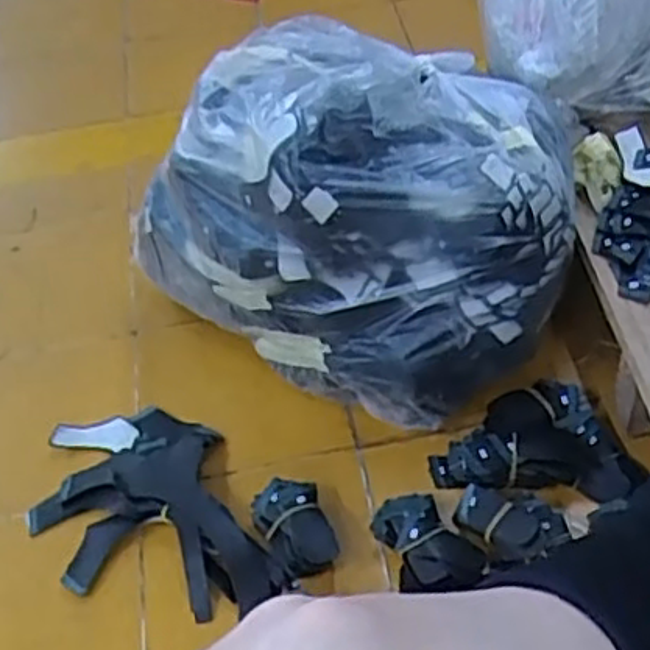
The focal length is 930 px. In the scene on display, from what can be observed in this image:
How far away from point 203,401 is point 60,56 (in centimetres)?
58.1

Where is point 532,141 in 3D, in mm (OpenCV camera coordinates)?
(172, -152, 760)

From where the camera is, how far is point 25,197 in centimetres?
112.6

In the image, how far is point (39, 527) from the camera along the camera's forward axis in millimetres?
826

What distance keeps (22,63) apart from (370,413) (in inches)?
28.27

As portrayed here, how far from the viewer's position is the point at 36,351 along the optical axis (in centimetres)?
95.5

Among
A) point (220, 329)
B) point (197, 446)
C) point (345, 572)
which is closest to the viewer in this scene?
point (345, 572)

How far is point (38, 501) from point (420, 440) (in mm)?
346

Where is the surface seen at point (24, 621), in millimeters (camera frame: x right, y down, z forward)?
(-241, 238, 759)

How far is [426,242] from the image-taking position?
2.488 ft

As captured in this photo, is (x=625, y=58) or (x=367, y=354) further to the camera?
(x=625, y=58)

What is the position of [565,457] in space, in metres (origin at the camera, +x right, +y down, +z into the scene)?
(0.207, 0.114, 0.786)

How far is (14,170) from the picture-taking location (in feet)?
3.776

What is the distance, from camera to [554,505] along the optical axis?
2.549ft

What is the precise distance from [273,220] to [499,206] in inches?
7.17

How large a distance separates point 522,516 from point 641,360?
160 millimetres

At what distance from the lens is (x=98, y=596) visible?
0.776 metres

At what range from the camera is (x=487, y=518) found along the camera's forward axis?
0.753 metres

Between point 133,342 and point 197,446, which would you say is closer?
point 197,446

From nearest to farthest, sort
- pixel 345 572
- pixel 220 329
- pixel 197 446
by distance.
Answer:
pixel 345 572, pixel 197 446, pixel 220 329

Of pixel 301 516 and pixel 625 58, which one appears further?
pixel 625 58

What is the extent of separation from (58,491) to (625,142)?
614 mm

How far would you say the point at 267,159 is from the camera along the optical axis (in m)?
0.737
